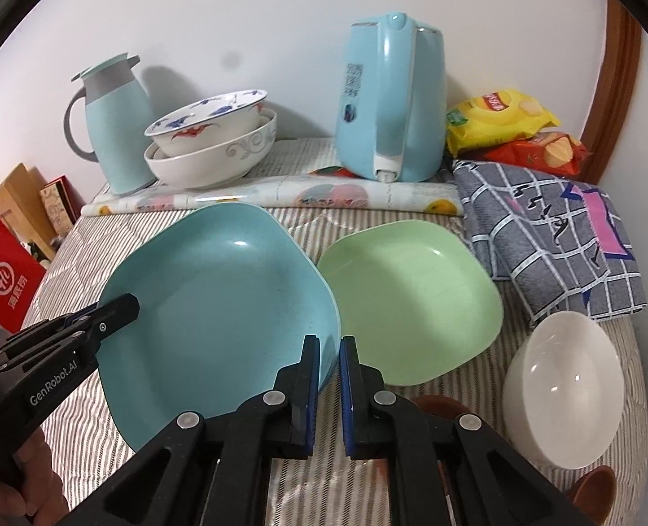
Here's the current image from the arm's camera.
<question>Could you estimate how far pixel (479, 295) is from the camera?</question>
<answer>roughly 0.209 meters</answer>
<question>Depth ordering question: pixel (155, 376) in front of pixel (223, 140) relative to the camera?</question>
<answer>yep</answer>
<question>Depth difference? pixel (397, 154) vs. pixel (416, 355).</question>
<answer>roughly 0.070 meters</answer>
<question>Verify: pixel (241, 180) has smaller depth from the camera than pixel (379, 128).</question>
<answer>nope</answer>
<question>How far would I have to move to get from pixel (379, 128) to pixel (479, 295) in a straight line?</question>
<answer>roughly 0.172 meters</answer>
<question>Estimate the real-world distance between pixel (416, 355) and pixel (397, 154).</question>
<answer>roughly 0.202 meters</answer>
